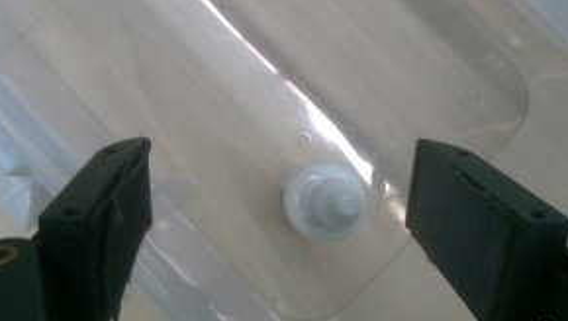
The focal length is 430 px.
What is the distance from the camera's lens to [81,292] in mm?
68

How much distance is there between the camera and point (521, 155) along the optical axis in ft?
0.746

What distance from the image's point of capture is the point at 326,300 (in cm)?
21.3

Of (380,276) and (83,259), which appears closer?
(83,259)

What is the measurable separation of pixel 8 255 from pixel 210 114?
0.507 feet

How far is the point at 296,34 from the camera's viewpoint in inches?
8.61

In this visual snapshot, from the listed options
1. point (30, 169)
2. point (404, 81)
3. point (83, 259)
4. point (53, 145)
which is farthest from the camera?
point (404, 81)

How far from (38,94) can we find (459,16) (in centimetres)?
22.2

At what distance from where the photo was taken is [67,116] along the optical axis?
0.204 m

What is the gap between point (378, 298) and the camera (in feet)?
0.709

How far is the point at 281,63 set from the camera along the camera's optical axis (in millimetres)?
217

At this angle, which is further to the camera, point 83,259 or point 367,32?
point 367,32

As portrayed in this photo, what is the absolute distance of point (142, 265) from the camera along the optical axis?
0.673ft

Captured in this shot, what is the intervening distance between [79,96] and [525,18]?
0.772ft

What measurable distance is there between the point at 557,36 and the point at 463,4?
0.168 ft

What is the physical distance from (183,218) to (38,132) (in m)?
0.086

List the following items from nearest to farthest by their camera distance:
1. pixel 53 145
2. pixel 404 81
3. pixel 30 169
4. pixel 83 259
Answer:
pixel 83 259
pixel 30 169
pixel 53 145
pixel 404 81

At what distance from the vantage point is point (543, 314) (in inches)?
2.99

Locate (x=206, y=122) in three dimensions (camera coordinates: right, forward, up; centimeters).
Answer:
(-3.9, 21.2, 1.9)

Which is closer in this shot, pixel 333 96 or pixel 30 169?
pixel 30 169

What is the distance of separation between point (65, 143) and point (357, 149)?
14.7 centimetres

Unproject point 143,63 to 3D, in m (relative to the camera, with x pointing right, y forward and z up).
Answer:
(-0.072, 0.210, 0.050)

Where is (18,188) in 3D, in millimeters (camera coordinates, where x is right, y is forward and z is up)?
(-96, 145, -10)
